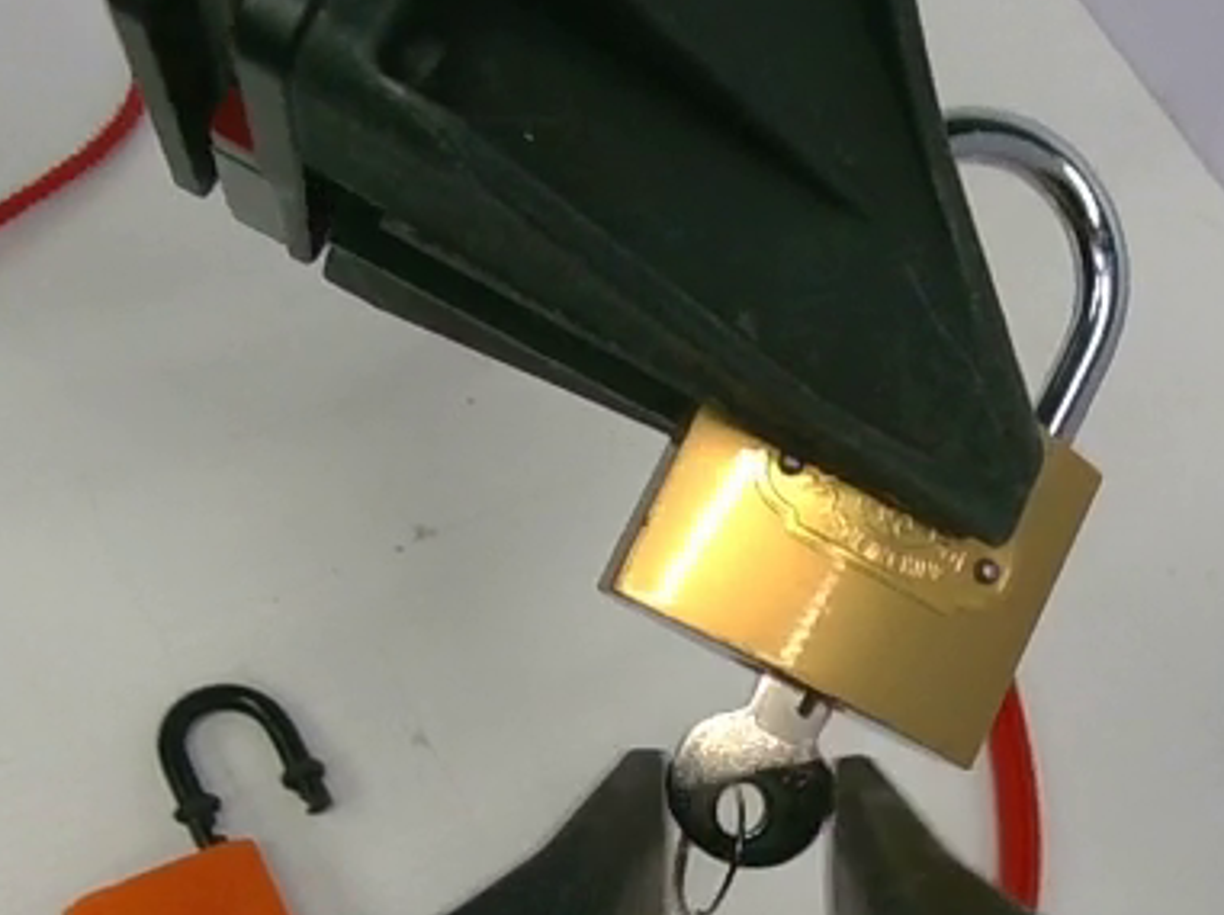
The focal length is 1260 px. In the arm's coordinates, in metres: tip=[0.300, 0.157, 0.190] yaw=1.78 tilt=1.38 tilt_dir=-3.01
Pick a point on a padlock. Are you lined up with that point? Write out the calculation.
Padlock: at (817, 582)
Where the gripper would land if lowered vertically: (747, 788)
Error right in the picture ≈ -0.003 m
Error up in the picture ≈ 0.014 m
Picture right, in the arm's axes = (cos(yaw), sin(yaw)) = (cos(1.78), sin(1.78)) = (-0.208, 0.978)
Picture up, in the arm's axes = (-sin(yaw), cos(yaw)) = (-0.978, -0.208)
Move = error right × picture right + error up × picture up = -0.003 × (-0.208, 0.978) + 0.014 × (-0.978, -0.208) = (-0.013, -0.006) m
New position = tip + move = (0.300, 0.157) + (-0.013, -0.006) = (0.287, 0.151) m
Length of the move = √((-0.013)² + (-0.006)²) = 0.014 m
Lined up (within 0.02 m)? 0.014 < 0.02, so yes
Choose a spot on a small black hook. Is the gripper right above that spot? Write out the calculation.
Small black hook: at (197, 810)
Where the gripper would land if lowered vertically: (747, 788)
Error right in the picture ≈ -0.069 m
Error up in the picture ≈ 0.047 m
Picture right, in the arm's axes = (cos(yaw), sin(yaw)) = (cos(1.78), sin(1.78)) = (-0.208, 0.978)
Picture up, in the arm's axes = (-sin(yaw), cos(yaw)) = (-0.978, -0.208)
Move = error right × picture right + error up × picture up = -0.069 × (-0.208, 0.978) + 0.047 × (-0.978, -0.208) = (-0.032, -0.077) m
New position = tip + move = (0.300, 0.157) + (-0.032, -0.077) = (0.268, 0.080) m
Length of the move = √((-0.032)² + (-0.077)²) = 0.083 m
Lined up (within 0.02 m)? 0.083 ≥ 0.02, so no
